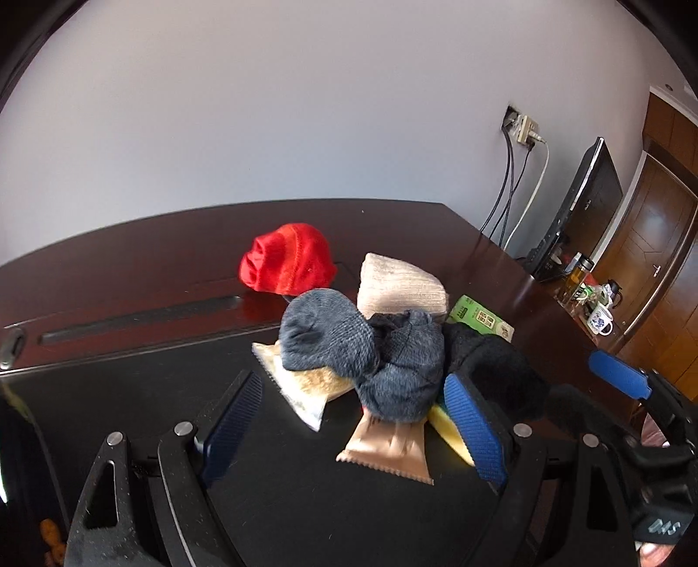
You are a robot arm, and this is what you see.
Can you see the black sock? Yes.
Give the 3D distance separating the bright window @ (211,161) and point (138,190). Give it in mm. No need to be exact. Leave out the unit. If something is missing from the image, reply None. None
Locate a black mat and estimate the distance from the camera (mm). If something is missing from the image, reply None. (279,502), 110 millimetres
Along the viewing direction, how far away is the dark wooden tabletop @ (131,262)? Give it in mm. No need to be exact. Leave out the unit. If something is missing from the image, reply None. 213
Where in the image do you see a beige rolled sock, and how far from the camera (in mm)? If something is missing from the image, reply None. (397,288), 198 millimetres
